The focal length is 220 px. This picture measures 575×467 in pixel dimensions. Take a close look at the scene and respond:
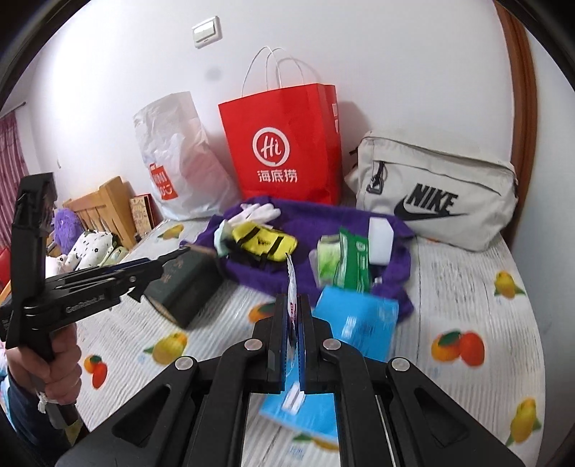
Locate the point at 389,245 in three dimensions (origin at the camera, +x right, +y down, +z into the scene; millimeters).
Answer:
(134, 2, 288)

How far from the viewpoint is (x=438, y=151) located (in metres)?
0.30

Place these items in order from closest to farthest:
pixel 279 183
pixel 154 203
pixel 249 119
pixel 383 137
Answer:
pixel 383 137
pixel 249 119
pixel 279 183
pixel 154 203

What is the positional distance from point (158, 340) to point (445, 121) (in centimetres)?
71.7

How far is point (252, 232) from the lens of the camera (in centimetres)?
38.1

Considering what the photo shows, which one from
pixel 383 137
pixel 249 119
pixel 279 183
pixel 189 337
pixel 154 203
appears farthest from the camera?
pixel 154 203

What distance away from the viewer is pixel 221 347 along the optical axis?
0.852ft

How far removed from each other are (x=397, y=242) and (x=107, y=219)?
138.7 centimetres

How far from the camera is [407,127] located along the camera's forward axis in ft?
1.35

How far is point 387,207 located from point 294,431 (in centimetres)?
37.8

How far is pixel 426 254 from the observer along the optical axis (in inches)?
13.20

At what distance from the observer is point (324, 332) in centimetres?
8.4

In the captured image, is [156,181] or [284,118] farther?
[156,181]

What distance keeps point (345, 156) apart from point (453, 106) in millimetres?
312

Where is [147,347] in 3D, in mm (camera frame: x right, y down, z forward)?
(-223, 158, 259)

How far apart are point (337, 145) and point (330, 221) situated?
17.2cm

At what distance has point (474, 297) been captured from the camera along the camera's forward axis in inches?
9.57

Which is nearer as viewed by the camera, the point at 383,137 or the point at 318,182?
the point at 383,137

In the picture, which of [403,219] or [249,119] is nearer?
[403,219]

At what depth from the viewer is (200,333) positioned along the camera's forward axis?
280mm

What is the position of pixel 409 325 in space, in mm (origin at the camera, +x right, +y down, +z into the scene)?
(149, 103, 242)

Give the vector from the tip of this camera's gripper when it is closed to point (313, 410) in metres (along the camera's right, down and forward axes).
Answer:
(0.016, 0.096, 0.012)

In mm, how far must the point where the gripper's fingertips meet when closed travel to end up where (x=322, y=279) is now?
177

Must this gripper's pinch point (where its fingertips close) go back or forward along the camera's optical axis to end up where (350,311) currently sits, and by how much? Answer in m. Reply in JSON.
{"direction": "forward", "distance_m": 0.082}

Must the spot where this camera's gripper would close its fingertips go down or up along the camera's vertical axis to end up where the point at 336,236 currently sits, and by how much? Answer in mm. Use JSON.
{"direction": "up", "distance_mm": 49}

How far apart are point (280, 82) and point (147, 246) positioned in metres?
0.54

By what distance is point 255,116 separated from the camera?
1.271 feet
